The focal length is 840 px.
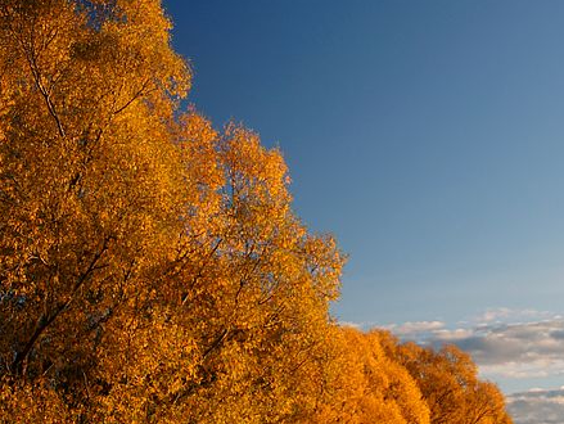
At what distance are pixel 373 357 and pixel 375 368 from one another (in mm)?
1545

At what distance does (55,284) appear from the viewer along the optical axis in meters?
25.5

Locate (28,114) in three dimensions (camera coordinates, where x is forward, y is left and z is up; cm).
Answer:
(2853, 859, 327)

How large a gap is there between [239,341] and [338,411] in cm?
2790

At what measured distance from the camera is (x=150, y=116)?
99.3 feet

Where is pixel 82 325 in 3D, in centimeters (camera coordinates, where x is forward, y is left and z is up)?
(2632, 636, -363)

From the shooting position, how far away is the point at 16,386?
24.4 m

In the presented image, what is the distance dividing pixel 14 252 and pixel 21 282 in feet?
4.32

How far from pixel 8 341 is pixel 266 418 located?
9.59 metres

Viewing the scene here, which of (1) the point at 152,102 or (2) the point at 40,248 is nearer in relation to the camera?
(2) the point at 40,248

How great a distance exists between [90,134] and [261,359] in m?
9.97

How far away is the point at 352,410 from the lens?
185 ft

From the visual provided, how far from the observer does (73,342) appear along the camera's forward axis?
2585cm

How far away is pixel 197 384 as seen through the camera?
87.3ft

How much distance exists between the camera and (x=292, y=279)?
1205 inches

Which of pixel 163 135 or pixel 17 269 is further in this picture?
pixel 163 135

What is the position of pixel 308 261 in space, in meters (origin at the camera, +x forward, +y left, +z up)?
(31.92, -1.02, -1.90)

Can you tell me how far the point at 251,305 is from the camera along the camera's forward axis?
29.1 m

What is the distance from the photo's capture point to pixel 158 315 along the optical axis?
2502cm

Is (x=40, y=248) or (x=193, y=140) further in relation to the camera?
(x=193, y=140)

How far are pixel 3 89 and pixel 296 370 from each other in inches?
567
